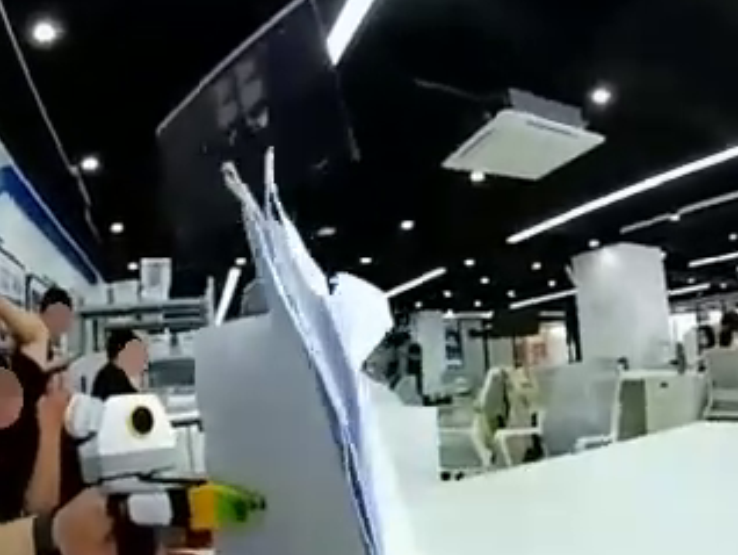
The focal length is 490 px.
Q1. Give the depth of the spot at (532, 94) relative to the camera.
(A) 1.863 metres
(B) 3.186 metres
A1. (B)

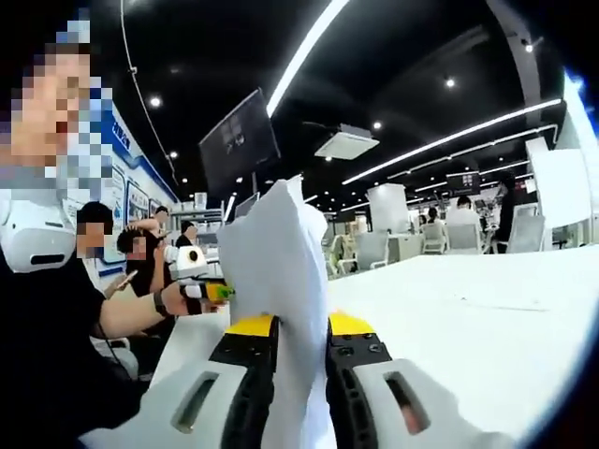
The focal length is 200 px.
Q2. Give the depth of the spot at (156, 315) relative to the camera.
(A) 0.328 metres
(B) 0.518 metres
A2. (A)

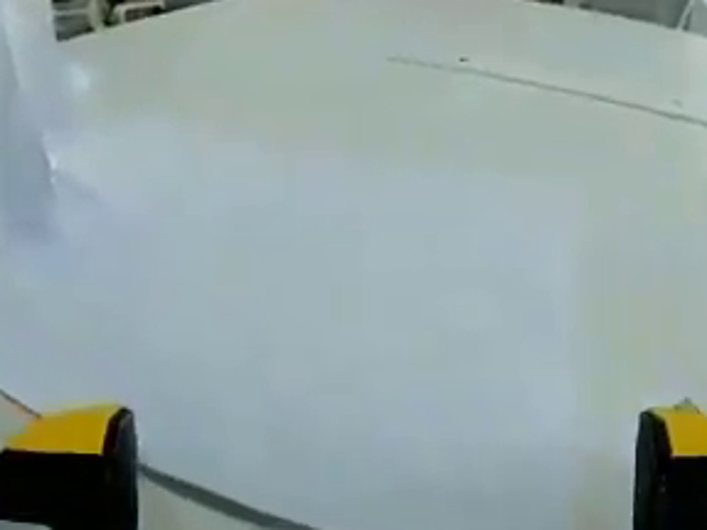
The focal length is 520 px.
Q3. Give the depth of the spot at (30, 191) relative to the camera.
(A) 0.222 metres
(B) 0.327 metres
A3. (A)

